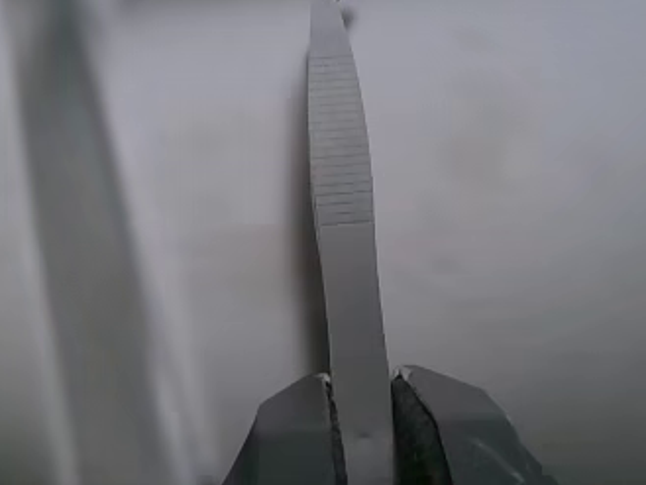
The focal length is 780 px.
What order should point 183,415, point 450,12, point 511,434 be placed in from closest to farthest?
1. point 511,434
2. point 183,415
3. point 450,12

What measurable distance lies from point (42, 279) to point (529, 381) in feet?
0.22

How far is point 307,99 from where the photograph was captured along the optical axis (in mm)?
128

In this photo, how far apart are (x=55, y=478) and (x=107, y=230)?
1.52 inches

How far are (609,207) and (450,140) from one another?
2.8cm

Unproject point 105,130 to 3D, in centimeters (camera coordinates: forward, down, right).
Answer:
(12.0, -1.7, -3.4)

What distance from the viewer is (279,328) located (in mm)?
107

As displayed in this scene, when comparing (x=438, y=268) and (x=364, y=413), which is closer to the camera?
(x=364, y=413)

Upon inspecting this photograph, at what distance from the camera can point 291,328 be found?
107 millimetres

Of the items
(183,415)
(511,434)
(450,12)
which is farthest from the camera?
(450,12)

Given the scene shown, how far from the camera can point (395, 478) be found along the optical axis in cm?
8.8

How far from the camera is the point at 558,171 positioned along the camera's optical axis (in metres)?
0.13

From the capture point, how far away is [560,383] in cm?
10.9

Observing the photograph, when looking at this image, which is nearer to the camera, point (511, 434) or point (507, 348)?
point (511, 434)

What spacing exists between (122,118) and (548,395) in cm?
7.6

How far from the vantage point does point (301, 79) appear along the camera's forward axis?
130 mm

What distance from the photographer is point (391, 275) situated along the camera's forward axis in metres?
0.12

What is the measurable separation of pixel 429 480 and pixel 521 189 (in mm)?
68

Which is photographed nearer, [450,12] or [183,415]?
[183,415]

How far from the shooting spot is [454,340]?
0.11 m

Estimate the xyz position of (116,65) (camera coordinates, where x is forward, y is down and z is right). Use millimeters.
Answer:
(128, -28, -33)

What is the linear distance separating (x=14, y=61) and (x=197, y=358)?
0.05 m

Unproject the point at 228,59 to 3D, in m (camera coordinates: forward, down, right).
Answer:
(0.131, -0.030, -0.016)
